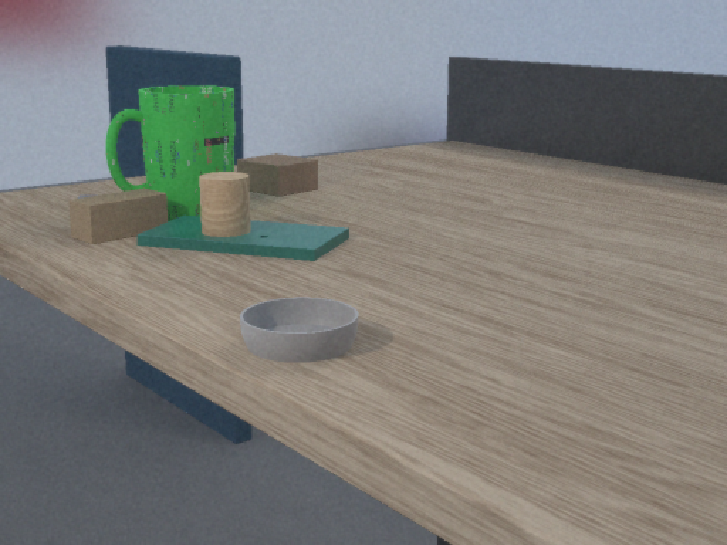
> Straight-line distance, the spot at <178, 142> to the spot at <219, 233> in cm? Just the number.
12
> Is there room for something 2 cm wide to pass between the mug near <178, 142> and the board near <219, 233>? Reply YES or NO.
NO.
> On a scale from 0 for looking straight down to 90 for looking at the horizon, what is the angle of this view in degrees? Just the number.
75
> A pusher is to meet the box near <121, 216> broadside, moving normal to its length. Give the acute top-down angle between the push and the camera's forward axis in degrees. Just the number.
46
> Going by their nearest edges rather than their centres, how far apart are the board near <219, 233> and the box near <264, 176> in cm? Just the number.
16
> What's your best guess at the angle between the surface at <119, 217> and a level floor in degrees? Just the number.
90
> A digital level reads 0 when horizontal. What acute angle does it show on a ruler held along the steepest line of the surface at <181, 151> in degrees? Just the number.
88
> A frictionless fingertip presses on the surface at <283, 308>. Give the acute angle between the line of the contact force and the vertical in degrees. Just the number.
84
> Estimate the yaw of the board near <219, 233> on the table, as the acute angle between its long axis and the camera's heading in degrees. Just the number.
71
